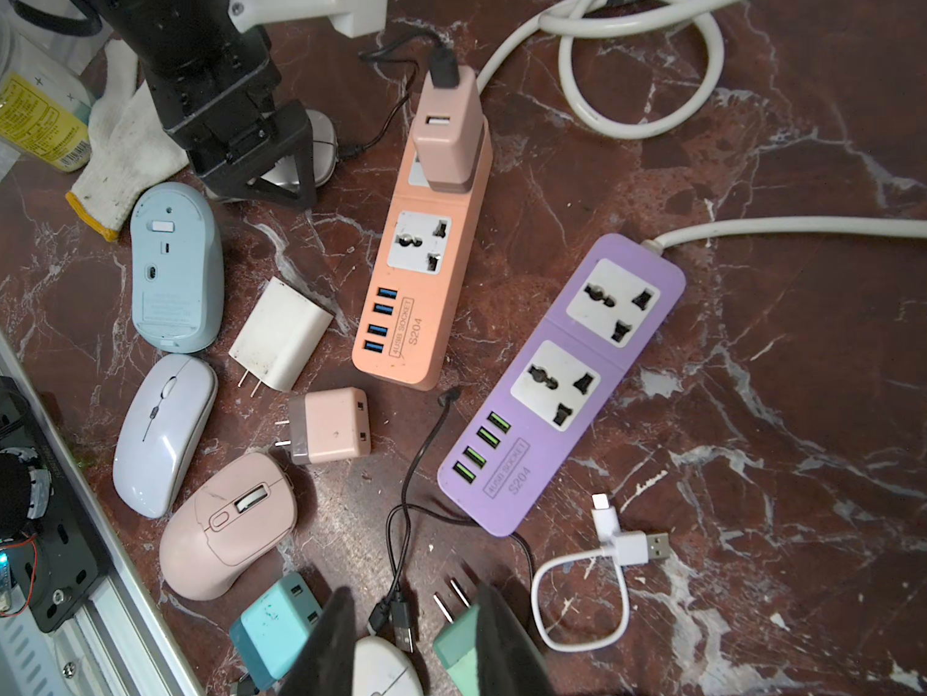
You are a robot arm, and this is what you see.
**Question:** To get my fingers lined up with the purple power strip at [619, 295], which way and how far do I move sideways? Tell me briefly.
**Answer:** 106mm to the right, more or less.

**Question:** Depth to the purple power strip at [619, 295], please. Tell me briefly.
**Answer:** 215mm.

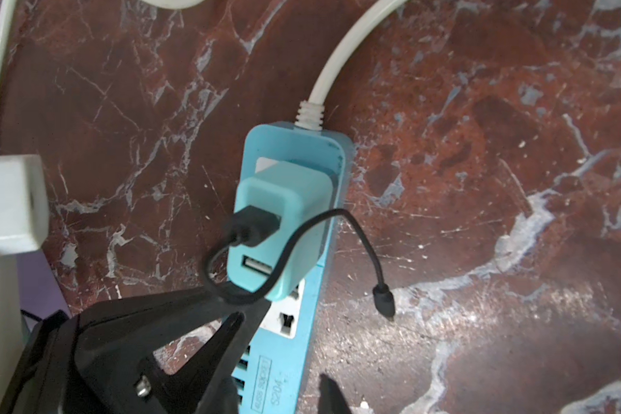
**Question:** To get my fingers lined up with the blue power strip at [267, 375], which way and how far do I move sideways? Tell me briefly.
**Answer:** 5mm to the left, more or less.

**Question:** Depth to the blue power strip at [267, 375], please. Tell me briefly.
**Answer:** 189mm.

